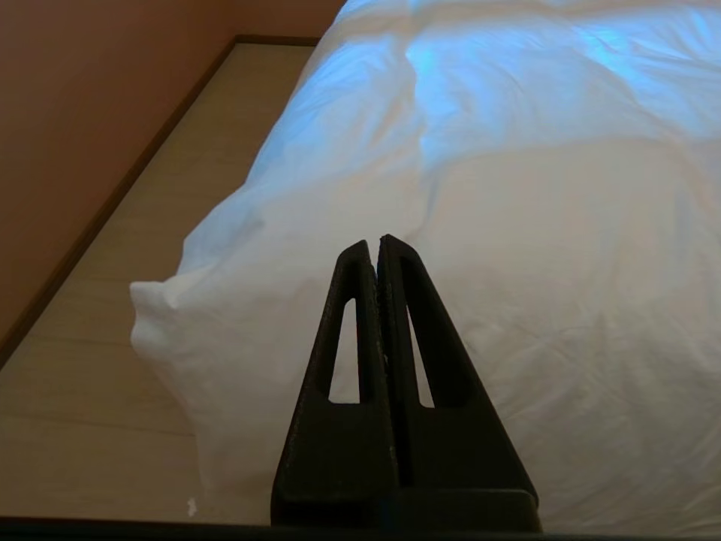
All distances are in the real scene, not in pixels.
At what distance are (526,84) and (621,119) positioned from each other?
14.2 cm

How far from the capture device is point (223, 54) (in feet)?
7.482

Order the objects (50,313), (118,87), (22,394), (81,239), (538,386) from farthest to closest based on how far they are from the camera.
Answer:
(118,87) → (81,239) → (50,313) → (22,394) → (538,386)

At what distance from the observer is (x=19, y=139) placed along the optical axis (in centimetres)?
105.4

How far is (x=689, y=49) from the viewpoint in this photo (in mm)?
855

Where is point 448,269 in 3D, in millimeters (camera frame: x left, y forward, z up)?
(-86, 485, 1)

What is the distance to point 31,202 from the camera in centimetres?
110.5

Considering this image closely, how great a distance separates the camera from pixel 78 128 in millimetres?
1256

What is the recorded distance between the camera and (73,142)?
4.066 feet

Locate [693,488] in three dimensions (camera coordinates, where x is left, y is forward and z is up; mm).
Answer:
(-340, 514, -224)

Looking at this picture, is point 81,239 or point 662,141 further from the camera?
point 81,239

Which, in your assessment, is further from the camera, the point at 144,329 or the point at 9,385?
the point at 9,385

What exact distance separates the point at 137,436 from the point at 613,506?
0.809 meters

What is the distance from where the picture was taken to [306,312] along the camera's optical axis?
1.638ft

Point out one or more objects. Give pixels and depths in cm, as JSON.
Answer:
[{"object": "duvet", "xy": [565, 263], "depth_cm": 48.9}]

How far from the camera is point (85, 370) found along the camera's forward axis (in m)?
1.031

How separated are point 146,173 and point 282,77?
0.872 metres

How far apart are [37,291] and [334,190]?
978 millimetres
